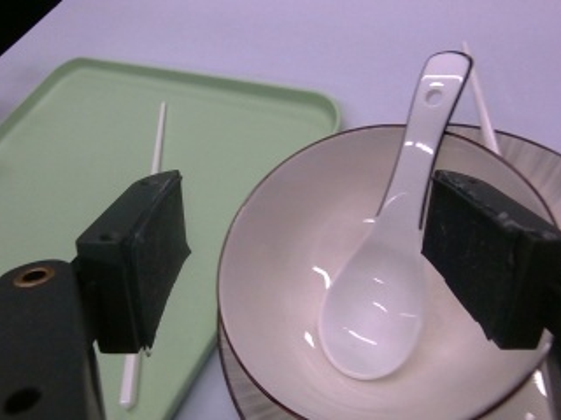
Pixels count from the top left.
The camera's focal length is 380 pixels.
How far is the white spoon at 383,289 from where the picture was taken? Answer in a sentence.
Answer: Measured from the camera, the white spoon at 383,289 is 15.9 centimeters away.
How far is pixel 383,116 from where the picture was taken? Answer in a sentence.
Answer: Measured from the camera, pixel 383,116 is 25.8 centimeters away.
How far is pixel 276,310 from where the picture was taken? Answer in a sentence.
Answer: Measured from the camera, pixel 276,310 is 16.0 centimeters away.
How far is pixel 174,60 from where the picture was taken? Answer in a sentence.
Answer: Measured from the camera, pixel 174,60 is 39.2 centimeters away.
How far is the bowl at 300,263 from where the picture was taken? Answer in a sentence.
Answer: Measured from the camera, the bowl at 300,263 is 17.5 centimeters away.
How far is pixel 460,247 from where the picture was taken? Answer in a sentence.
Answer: Measured from the camera, pixel 460,247 is 9.1 centimeters away.
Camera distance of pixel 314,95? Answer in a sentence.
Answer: Judging by eye, pixel 314,95 is 27.3 centimeters from the camera.
